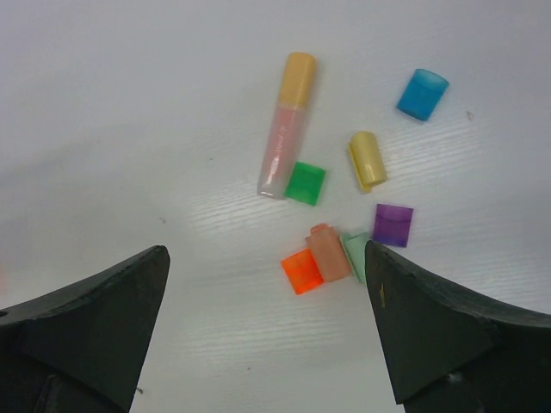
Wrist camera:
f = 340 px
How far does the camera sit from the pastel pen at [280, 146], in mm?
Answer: About 271 mm from the camera.
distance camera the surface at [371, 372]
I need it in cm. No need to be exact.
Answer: It's roughly 27 cm from the lens.
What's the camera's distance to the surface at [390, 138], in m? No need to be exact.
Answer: Looks like 0.26 m.
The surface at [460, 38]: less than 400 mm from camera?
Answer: Yes.
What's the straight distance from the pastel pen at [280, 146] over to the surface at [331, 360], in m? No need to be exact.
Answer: They're about 0.18 m apart.
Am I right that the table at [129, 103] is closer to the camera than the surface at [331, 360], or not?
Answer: No.
